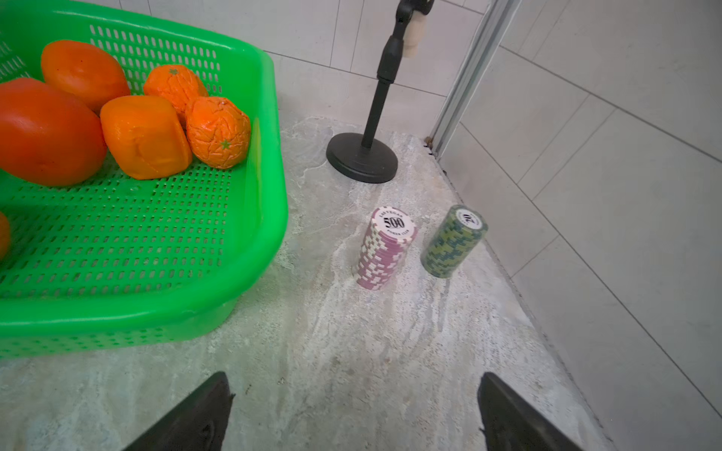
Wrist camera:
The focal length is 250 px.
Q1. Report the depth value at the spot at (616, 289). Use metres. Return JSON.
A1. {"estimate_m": 0.244}

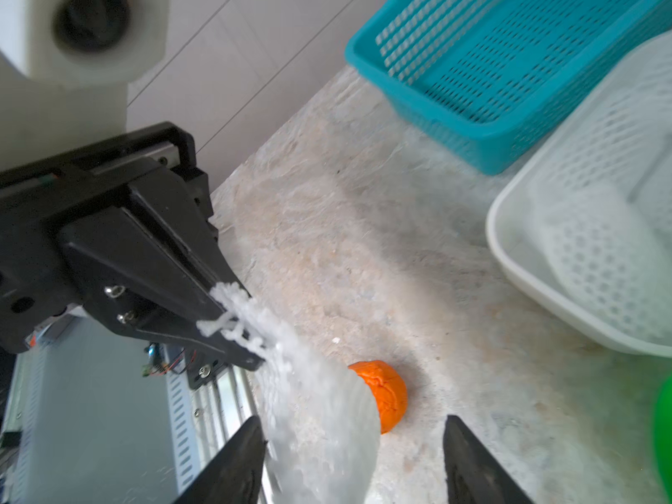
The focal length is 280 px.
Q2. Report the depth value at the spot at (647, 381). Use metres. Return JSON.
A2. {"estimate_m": 0.199}

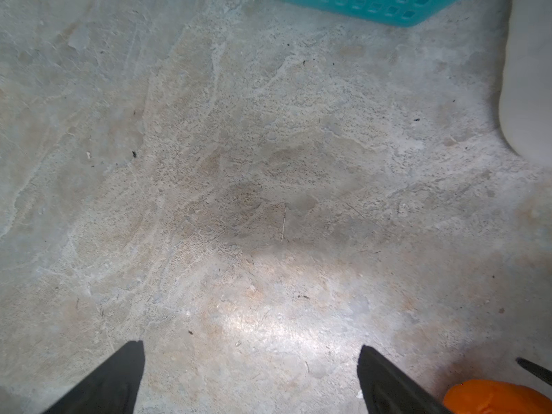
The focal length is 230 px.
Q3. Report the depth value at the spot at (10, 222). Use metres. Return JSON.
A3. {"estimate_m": 0.155}

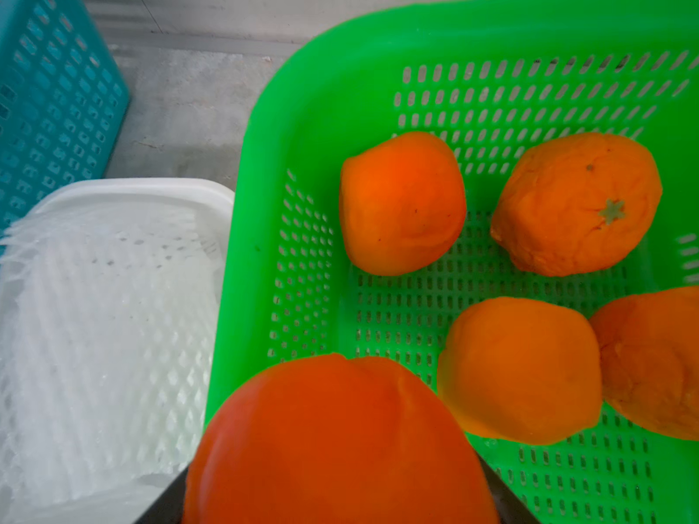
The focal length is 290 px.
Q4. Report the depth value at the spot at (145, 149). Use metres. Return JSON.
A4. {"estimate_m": 0.265}

